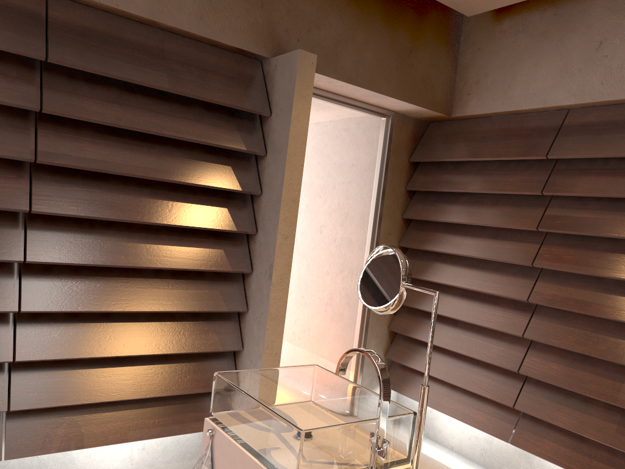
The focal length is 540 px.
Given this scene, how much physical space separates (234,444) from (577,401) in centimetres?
204

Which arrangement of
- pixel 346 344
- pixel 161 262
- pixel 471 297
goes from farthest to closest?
1. pixel 346 344
2. pixel 471 297
3. pixel 161 262

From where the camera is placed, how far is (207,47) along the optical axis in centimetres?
253

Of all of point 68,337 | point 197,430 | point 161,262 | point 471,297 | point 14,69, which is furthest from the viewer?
point 471,297

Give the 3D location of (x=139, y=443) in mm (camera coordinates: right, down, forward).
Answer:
(-811, 977, 2536)

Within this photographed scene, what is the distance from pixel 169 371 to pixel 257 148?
43.7 inches

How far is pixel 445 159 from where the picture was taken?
3.35 meters

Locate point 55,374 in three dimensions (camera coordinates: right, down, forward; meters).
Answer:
(-1.03, 0.56, 2.18)

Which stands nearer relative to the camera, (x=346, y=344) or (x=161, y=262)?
(x=161, y=262)

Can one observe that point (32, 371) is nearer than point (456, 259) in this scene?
Yes

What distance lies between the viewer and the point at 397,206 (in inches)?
141

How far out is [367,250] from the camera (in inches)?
138

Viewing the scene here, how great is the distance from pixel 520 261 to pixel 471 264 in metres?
0.38

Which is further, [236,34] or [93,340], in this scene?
[236,34]

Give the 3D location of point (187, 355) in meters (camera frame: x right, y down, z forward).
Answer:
(-0.59, 0.57, 2.54)

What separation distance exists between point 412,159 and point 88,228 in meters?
2.14

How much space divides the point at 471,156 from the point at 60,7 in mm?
2259

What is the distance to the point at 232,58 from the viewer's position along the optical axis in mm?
2597

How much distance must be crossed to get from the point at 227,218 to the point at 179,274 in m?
0.34

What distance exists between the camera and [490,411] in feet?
9.92

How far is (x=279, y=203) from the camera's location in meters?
2.48

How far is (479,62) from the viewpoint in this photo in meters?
3.31

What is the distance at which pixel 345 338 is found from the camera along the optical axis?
347cm
